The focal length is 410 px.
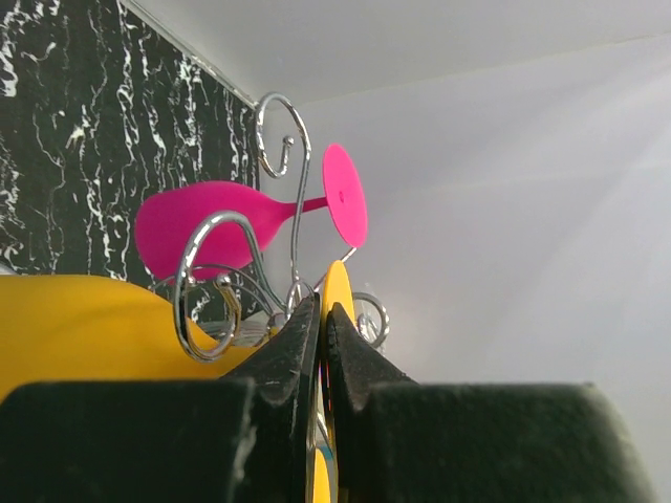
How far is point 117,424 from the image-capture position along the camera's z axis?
0.102ft

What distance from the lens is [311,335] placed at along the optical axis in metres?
0.11

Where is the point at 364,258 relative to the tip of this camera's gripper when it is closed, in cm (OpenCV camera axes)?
(7.9, -1.1, 72.1)

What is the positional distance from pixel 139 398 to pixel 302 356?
60 millimetres

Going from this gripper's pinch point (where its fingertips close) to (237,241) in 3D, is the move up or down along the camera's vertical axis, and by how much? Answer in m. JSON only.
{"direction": "up", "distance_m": 0.029}

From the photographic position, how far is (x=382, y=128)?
0.89m

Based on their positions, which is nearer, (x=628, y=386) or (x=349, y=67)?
(x=628, y=386)

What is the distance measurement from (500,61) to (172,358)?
2.849ft

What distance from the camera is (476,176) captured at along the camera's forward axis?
0.81 meters

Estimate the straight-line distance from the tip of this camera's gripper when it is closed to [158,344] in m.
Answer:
0.07

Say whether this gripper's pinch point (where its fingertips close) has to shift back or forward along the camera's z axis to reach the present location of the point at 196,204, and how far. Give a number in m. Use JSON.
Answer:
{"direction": "forward", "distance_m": 0.166}

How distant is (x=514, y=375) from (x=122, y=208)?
2.299ft

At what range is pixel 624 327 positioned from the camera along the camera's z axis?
68.5 centimetres

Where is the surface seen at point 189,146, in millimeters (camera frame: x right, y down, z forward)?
(-229, -179, 675)

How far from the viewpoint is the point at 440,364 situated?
794 mm

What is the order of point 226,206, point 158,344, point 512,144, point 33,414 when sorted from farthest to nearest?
1. point 512,144
2. point 226,206
3. point 158,344
4. point 33,414

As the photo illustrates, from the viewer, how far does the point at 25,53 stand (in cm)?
42.2

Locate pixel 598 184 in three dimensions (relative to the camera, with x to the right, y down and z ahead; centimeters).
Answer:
(48.2, -12.4, 72.4)

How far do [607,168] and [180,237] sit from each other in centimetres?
74.8

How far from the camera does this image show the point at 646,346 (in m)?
0.67

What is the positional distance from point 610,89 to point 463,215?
0.34 metres

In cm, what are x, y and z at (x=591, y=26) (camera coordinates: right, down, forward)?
(46.1, -39.8, 70.8)

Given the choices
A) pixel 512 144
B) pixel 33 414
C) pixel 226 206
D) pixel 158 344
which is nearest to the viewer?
pixel 33 414

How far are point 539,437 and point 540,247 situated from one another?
808 millimetres

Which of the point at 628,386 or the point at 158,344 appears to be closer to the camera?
the point at 158,344

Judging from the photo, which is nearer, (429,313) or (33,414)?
(33,414)

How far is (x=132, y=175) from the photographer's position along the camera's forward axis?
55.0 cm
